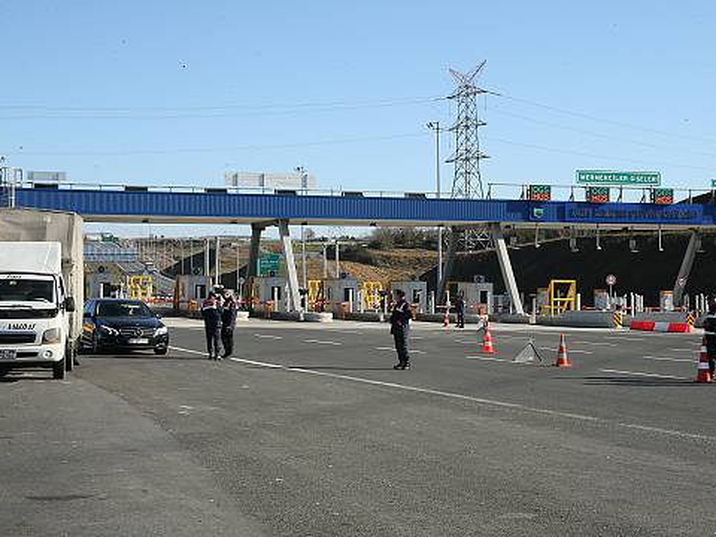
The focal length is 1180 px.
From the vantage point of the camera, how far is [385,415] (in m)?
16.1

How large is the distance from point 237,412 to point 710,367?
33.7 feet

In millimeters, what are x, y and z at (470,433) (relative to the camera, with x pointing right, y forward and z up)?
(1348, 14110, -1974)

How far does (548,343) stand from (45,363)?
21.1 meters

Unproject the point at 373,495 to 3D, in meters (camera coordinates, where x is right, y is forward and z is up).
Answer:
(0.13, 9.62, -1.85)

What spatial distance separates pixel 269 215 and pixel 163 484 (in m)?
52.5

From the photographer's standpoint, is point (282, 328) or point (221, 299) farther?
point (282, 328)

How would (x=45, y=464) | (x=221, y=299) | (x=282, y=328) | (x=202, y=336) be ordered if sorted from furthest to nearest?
(x=282, y=328)
(x=202, y=336)
(x=221, y=299)
(x=45, y=464)

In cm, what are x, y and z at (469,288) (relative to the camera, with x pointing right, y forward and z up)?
(612, 6495, -111)

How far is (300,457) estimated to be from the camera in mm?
11973

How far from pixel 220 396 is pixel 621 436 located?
7.52 m

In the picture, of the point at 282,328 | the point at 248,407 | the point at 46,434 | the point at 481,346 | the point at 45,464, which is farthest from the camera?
the point at 282,328

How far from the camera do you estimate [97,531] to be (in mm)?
8201

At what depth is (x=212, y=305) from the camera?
93.2 feet

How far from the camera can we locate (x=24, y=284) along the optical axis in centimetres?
2247

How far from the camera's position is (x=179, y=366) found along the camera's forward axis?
26.7 meters

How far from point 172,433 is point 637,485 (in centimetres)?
606

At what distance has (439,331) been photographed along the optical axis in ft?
166

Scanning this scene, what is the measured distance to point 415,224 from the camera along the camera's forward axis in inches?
2608

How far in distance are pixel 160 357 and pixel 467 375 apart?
9.51 m

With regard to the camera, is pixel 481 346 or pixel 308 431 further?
pixel 481 346

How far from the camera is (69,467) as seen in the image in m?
11.3
